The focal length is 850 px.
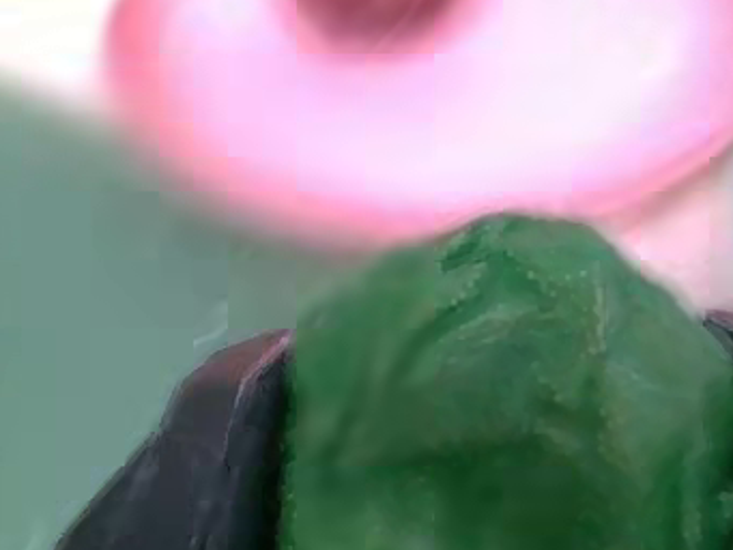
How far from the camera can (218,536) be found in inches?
2.51

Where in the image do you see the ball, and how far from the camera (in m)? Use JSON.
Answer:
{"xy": [510, 499], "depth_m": 0.063}

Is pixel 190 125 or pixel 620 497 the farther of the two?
pixel 190 125

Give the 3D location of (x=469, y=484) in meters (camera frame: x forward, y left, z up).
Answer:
(0.064, -0.008, -0.016)

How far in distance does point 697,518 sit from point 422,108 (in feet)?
0.609

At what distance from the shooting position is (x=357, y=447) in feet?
0.232

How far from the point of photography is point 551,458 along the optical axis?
63 millimetres

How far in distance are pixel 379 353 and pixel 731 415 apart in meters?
0.031

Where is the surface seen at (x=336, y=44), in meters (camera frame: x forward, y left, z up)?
(0.265, 0.009, 0.071)

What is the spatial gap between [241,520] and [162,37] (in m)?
0.224

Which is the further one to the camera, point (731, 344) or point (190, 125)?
point (190, 125)

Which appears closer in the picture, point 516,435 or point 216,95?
point 516,435

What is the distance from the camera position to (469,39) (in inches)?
10.12

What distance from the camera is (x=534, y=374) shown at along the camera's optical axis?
0.067 m

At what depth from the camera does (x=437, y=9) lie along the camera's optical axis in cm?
26.4

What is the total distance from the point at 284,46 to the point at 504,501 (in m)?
0.225

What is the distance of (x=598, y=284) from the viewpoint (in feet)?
0.243

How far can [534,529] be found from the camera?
6.2cm
